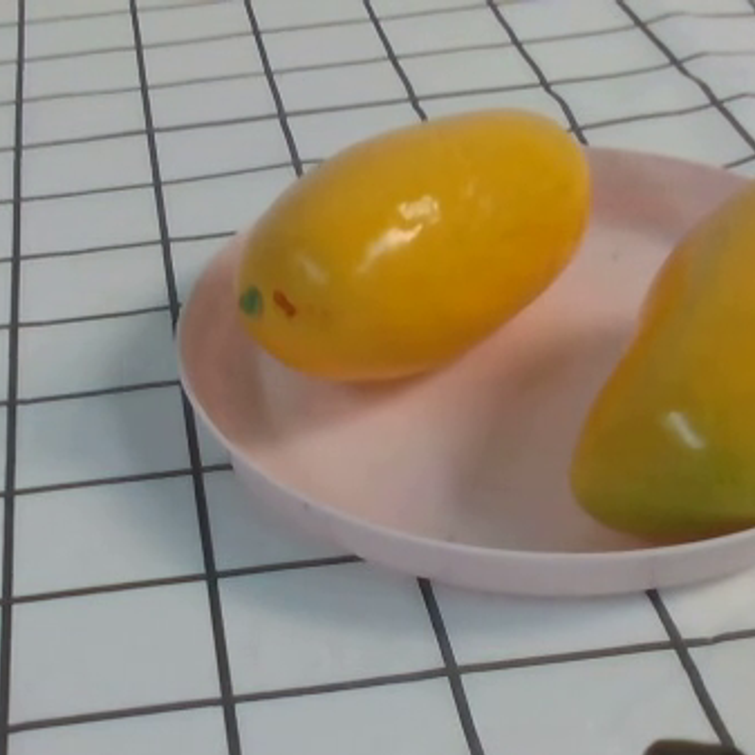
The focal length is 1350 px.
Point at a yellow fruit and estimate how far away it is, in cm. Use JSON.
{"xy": [433, 229], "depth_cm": 31.8}
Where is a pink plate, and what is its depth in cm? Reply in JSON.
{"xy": [433, 476], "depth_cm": 33.4}
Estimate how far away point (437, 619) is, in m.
0.300
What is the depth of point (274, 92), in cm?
51.2
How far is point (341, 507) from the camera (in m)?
0.328
